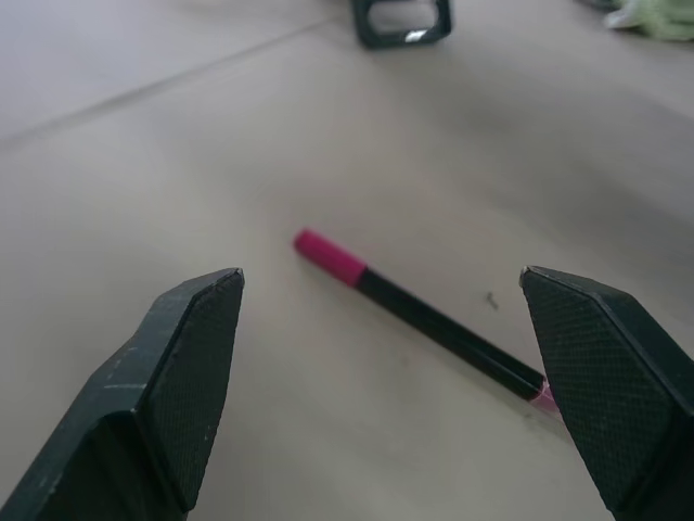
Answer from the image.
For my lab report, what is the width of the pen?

Around 11 millimetres across.

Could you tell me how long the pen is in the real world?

It measures roughly 112 millimetres.

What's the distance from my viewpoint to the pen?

Maybe 166 millimetres.

